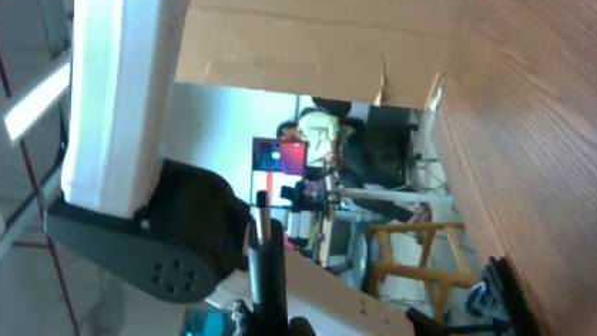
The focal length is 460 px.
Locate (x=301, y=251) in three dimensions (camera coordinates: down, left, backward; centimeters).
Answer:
(49.5, -1.5, -275.1)

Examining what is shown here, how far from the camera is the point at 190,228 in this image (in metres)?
0.331

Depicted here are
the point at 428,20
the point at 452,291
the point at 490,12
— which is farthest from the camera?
the point at 452,291

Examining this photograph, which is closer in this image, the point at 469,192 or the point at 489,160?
the point at 489,160

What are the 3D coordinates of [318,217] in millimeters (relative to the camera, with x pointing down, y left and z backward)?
(294, -117, -2776)

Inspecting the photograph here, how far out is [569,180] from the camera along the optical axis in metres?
0.447

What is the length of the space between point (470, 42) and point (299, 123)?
2682 mm

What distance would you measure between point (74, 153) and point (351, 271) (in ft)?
6.691

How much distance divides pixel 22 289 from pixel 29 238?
1.664 ft

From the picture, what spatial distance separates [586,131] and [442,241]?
1.956 metres

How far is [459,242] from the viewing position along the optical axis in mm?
2185

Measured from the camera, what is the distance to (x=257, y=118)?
3583 mm

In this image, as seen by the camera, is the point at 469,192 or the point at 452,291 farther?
the point at 452,291

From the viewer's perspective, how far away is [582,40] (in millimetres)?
449

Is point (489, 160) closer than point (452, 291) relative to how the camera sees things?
Yes

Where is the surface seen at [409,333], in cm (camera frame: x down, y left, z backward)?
(15.4, -10.3, -43.2)

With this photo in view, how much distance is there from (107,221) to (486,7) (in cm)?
60.9

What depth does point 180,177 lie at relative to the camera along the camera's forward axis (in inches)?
14.22

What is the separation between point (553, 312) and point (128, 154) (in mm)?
414

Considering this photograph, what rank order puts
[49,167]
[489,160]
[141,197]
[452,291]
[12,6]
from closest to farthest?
[141,197]
[489,160]
[452,291]
[12,6]
[49,167]

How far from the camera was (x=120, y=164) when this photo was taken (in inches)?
11.28

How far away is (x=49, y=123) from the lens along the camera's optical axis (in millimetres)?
3185

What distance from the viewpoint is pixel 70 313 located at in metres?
4.086
